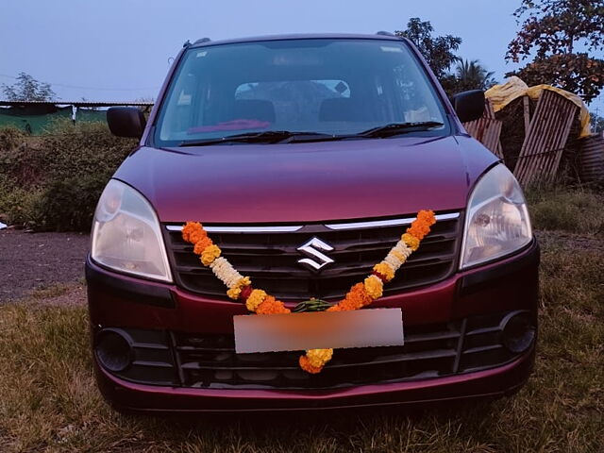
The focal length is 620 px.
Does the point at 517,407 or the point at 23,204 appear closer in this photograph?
the point at 517,407

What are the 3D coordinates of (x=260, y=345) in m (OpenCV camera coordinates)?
(-0.13, 0.37, 1.93)

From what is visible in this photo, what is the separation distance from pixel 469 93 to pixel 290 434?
1943mm

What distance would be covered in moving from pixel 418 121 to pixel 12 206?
10.0 meters

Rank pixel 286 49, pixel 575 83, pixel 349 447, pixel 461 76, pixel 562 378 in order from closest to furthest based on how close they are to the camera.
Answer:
pixel 349 447, pixel 562 378, pixel 286 49, pixel 575 83, pixel 461 76

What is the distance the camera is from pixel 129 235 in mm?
2115

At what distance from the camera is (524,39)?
13906 millimetres

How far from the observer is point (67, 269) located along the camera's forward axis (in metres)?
6.32

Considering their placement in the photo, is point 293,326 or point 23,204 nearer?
point 293,326

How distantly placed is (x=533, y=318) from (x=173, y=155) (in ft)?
4.98

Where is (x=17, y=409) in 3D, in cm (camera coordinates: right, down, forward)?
(-124, 79, 268)

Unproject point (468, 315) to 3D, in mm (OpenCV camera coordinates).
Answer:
(541, 290, 2002)

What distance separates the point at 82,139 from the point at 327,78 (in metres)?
10.5

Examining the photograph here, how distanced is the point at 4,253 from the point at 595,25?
39.8ft

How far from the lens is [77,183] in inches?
372

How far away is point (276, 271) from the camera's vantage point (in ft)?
6.44

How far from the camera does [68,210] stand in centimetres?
923

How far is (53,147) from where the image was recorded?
41.7ft

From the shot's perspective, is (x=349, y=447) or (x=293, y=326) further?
(x=349, y=447)

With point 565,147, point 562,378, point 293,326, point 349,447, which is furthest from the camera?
point 565,147

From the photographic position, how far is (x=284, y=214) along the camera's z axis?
6.44ft

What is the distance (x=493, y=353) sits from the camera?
2057 millimetres

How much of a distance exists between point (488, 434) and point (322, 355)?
856mm
